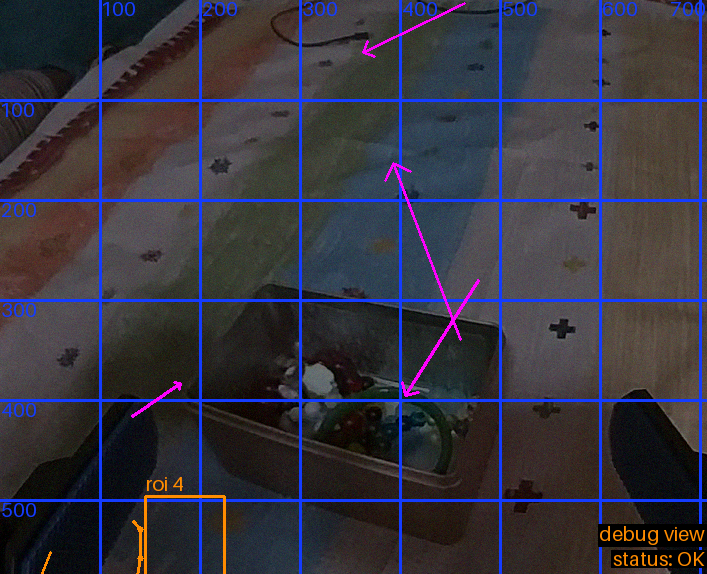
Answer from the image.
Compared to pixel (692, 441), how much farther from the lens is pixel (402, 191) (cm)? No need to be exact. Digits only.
20
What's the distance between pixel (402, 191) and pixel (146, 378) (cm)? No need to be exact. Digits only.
25
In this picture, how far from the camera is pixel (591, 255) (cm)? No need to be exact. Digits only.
38
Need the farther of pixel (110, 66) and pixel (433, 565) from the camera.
pixel (110, 66)
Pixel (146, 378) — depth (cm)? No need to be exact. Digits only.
37
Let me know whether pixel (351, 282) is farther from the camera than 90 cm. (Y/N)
N
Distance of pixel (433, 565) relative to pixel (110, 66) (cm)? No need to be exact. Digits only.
83
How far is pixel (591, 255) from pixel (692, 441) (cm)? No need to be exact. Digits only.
15
